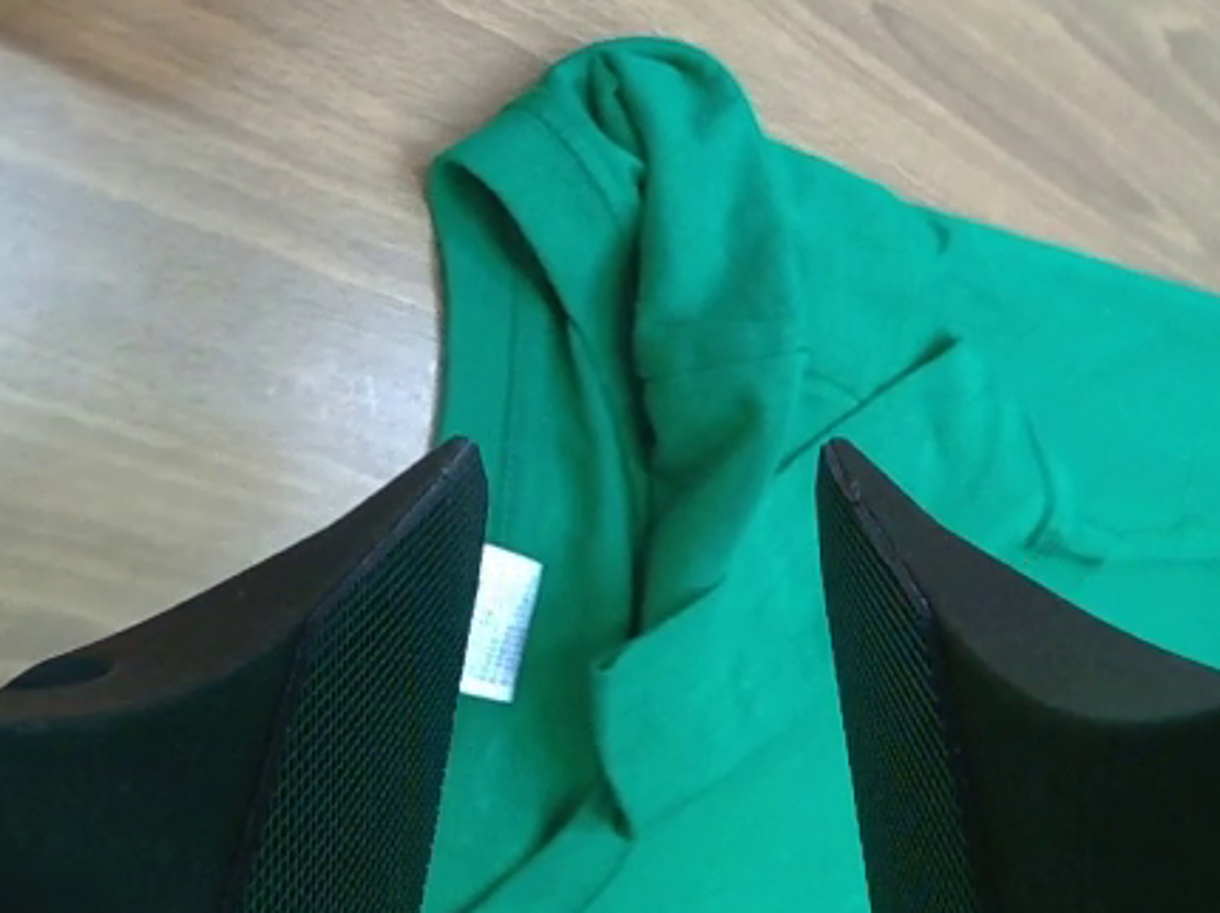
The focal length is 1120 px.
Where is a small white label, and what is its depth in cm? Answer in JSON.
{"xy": [509, 577], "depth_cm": 24.4}
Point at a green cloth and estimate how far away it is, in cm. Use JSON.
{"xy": [688, 301], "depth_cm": 25.9}
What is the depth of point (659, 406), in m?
0.261
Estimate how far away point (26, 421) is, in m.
0.198
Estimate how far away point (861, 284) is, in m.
0.306
